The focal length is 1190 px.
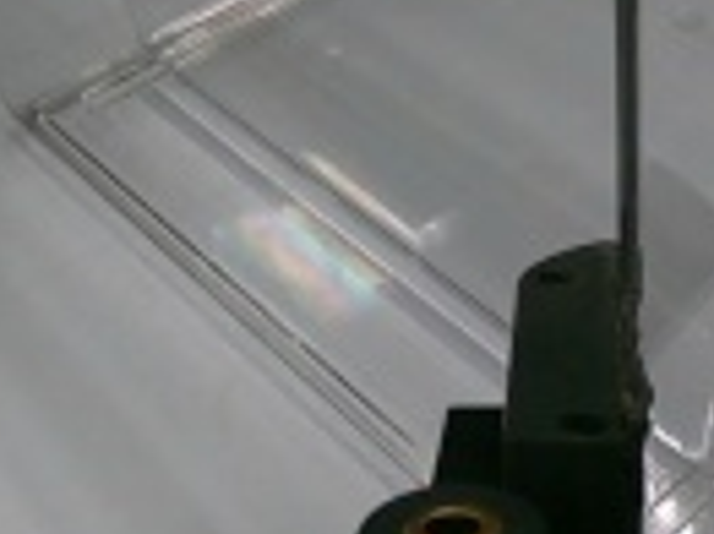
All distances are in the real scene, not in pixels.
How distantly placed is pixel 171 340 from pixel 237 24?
78 millimetres

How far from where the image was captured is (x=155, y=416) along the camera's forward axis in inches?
7.38

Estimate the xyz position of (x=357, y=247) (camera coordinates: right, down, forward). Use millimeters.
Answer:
(1, -3, 204)

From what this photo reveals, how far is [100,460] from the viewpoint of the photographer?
0.603 ft

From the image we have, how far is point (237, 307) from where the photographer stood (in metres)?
0.200

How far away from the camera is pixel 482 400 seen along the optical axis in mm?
179

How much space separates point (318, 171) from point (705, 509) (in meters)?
0.095

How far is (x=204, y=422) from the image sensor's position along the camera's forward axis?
0.185 m

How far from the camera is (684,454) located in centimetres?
16.4

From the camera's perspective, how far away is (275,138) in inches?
8.87

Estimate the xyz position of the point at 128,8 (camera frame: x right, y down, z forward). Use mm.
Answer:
(-44, -52, 254)

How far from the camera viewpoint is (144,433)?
186mm

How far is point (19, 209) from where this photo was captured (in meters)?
0.224

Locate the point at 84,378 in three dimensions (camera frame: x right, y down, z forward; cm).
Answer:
(-4.1, 1.8, 19.5)

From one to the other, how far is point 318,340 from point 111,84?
0.081 metres
